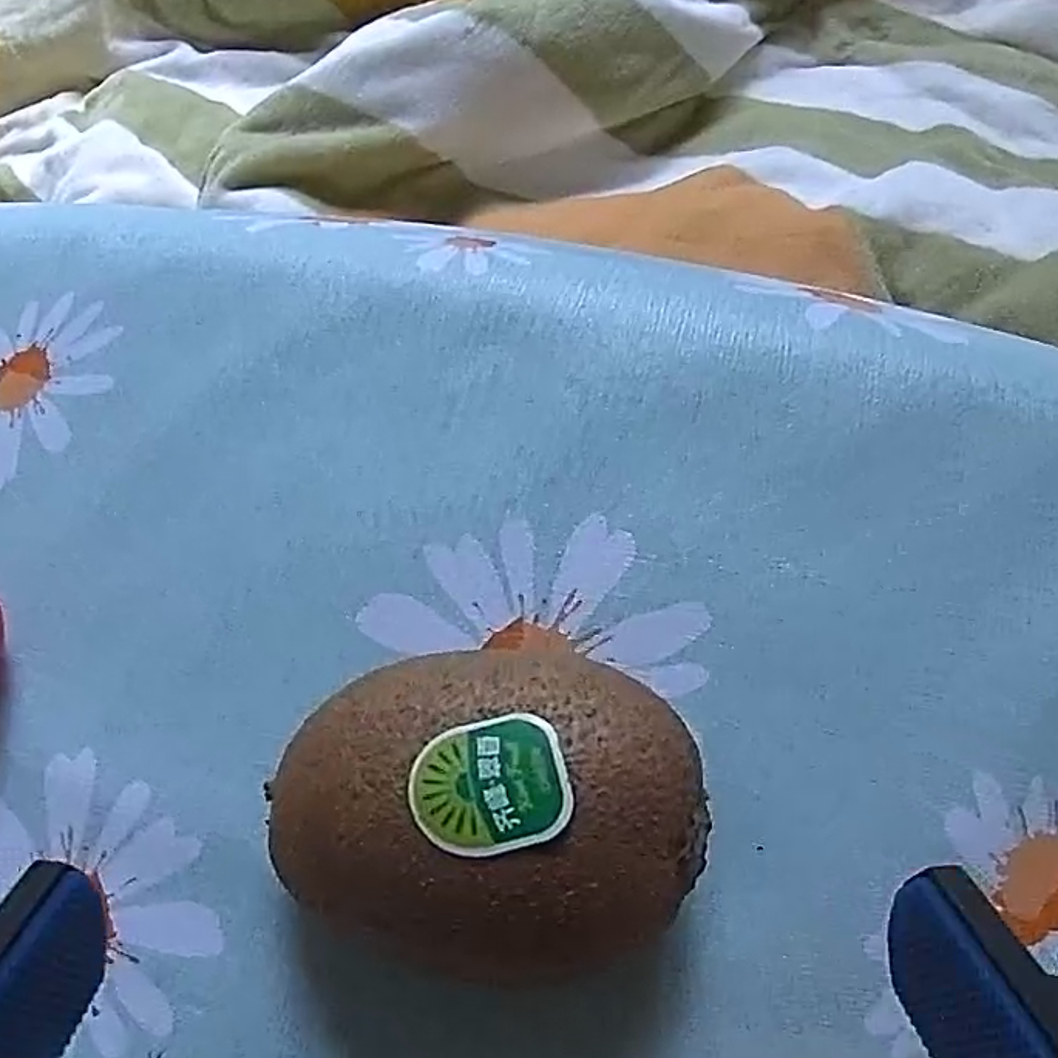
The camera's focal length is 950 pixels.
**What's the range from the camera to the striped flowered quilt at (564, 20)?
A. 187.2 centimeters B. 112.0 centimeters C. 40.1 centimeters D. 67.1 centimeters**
C

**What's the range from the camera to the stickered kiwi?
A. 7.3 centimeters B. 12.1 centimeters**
B

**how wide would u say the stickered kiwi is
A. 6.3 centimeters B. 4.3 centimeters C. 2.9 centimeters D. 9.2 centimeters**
A

